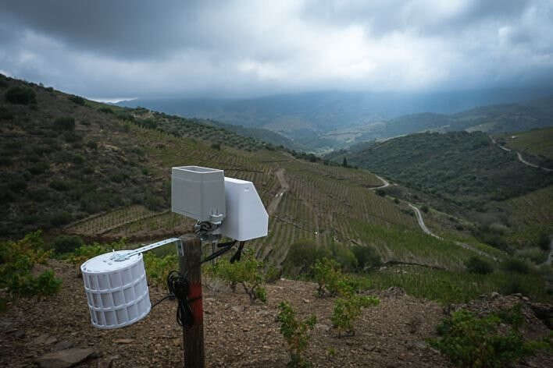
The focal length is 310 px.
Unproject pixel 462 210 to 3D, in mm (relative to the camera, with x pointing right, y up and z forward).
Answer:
(39370, -5719, 65375)

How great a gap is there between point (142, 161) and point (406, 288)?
29346mm

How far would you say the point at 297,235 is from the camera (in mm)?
27719

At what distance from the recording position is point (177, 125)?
68875 millimetres

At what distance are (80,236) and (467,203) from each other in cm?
7652

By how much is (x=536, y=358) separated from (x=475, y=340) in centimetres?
233

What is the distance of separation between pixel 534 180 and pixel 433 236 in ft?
172

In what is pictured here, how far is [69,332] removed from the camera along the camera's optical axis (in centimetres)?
421

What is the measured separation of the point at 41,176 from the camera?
896 inches

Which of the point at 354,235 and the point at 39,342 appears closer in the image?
the point at 39,342

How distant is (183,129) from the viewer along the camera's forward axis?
68.5m

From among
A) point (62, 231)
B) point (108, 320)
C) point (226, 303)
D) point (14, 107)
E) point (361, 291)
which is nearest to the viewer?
point (108, 320)

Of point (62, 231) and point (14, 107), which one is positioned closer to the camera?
point (62, 231)

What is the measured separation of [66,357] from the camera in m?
3.53

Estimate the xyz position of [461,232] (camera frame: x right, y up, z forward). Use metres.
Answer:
(28.73, -7.59, 47.91)

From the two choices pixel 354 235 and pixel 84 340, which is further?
pixel 354 235

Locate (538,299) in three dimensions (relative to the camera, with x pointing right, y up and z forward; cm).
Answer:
(875, -385, 1028)

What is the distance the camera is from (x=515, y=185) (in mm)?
71438

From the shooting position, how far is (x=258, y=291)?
20.7 ft

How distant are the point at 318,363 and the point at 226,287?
3.40 meters

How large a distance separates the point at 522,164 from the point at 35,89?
331 feet

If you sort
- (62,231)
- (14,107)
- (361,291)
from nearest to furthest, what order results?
(361,291) → (62,231) → (14,107)

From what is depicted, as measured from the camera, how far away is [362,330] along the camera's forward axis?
5.52 m
